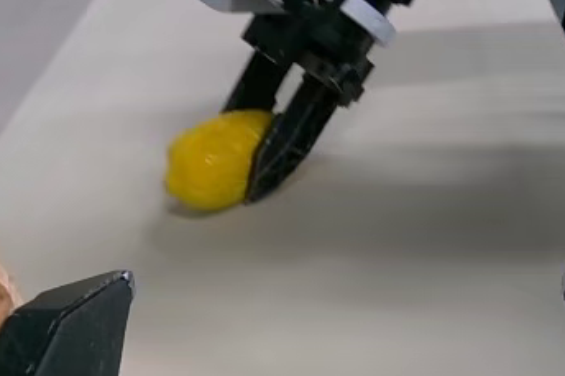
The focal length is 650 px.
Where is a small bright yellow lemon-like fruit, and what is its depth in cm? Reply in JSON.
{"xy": [211, 156], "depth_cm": 34.1}
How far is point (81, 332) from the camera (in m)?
0.082
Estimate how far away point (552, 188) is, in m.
0.346
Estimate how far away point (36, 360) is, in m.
0.070
